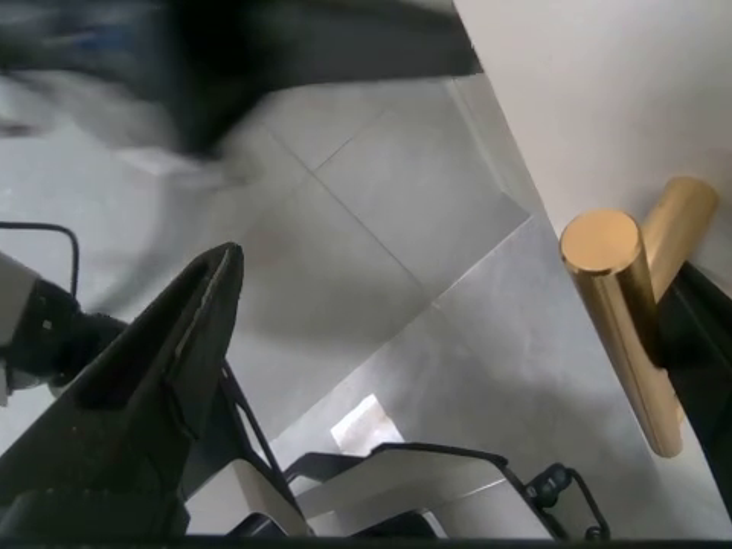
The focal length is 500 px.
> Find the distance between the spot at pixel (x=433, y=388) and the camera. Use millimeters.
909 mm
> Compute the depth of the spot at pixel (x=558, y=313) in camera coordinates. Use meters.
0.831 m
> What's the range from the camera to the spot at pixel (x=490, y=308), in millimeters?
909 mm
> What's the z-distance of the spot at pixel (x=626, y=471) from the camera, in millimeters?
673 mm
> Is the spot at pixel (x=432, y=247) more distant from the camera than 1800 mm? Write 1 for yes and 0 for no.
0
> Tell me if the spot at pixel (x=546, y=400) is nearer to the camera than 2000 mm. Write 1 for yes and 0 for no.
1
